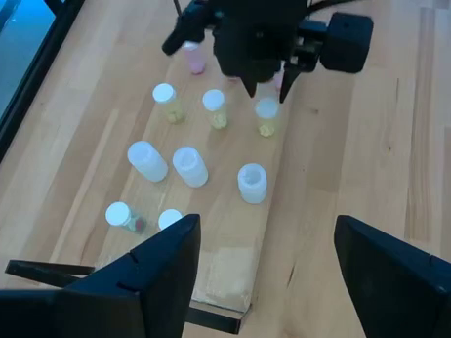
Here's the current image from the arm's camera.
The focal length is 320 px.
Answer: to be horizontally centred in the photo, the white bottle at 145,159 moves right.
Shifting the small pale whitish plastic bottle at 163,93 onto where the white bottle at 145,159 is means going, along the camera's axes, 14 mm left, 85 mm down and 27 mm back.
